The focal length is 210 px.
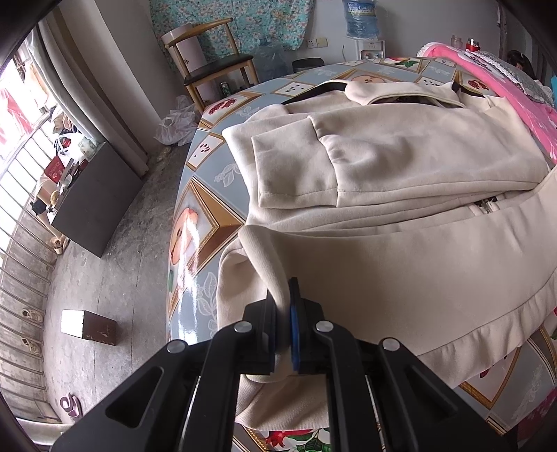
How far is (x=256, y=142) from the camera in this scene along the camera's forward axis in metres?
0.209

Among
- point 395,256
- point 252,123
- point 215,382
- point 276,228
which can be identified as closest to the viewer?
point 215,382

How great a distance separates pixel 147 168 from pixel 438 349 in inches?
60.30

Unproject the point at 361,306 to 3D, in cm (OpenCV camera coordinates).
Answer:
(5.1, 4.4, 11.8)

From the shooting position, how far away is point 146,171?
46.09 inches

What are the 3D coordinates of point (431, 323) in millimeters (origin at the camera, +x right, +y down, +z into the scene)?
(97, 57, 102)

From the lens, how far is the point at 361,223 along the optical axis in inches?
5.76

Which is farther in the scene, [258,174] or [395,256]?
[258,174]

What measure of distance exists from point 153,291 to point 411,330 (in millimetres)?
876

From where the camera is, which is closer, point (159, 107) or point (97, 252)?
point (97, 252)

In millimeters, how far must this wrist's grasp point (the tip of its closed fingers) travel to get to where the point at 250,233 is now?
43

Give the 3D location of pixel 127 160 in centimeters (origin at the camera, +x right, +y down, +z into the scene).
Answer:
(-92.1, -45.0, 101.6)

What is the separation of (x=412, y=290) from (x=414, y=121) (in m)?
0.208

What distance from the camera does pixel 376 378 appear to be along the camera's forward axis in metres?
0.061

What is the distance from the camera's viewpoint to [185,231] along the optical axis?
0.712 ft

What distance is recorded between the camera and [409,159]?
6.70 inches

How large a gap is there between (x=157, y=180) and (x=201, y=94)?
0.746m

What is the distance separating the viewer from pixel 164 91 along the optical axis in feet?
3.576

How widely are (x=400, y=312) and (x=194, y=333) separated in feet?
0.504

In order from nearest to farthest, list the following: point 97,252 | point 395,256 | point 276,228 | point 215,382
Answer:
point 215,382, point 395,256, point 276,228, point 97,252

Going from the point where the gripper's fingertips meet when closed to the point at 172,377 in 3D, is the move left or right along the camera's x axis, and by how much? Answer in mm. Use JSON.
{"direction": "left", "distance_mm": 34}

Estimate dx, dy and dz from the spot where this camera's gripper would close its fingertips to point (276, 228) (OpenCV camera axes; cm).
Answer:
(-0.1, -3.9, 2.4)

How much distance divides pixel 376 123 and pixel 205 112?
1.119 feet

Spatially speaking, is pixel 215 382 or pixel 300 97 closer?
pixel 215 382

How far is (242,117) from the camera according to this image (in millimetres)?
301

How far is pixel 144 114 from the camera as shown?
106.2 cm

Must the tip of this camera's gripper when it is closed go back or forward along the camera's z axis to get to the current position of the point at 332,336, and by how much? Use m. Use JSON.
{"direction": "back", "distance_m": 0.059}
